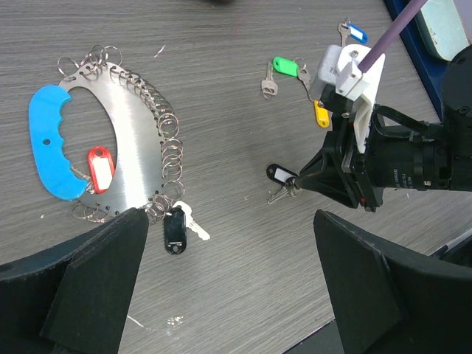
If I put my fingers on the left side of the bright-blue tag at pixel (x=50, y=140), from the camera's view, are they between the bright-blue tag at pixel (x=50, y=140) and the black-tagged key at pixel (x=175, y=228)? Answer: No
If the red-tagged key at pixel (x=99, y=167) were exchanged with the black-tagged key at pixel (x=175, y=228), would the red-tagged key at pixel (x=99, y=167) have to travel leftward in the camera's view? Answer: No
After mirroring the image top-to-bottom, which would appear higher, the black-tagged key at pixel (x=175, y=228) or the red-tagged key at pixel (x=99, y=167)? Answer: The black-tagged key
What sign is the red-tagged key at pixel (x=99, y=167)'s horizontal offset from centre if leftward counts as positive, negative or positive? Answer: Positive
